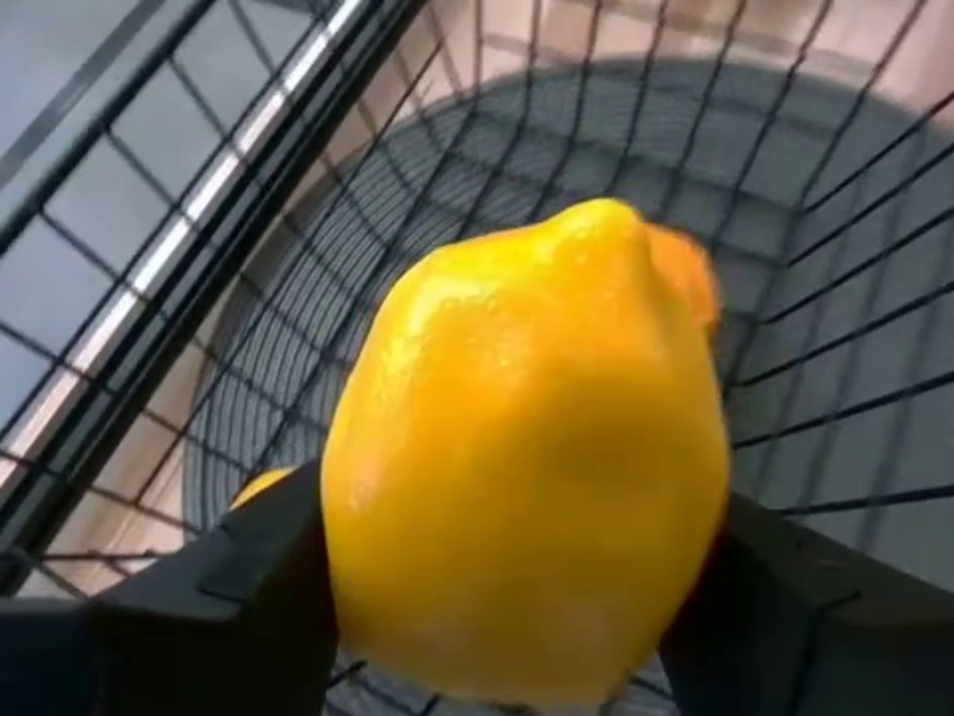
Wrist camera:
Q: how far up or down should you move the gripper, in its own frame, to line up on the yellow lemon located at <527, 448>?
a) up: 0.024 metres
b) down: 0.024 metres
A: a
